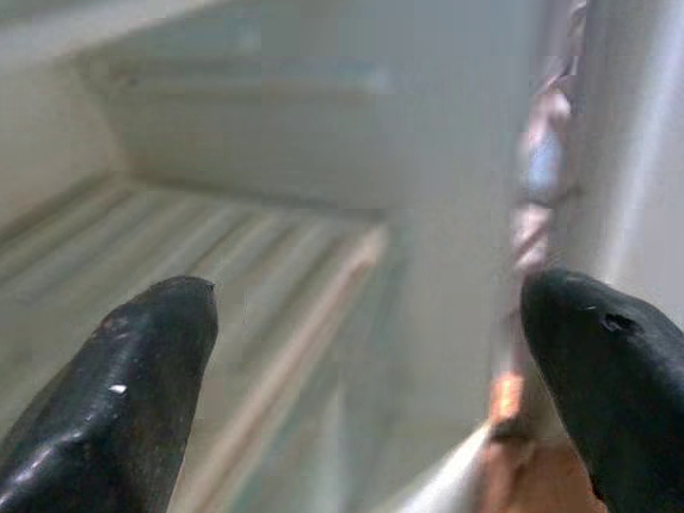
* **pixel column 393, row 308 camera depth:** 40.6 cm
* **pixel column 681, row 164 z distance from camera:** 24.7 cm
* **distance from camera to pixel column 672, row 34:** 22.7 cm
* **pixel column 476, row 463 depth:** 47.3 cm
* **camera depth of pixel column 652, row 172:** 25.9 cm
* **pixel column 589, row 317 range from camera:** 7.7 cm
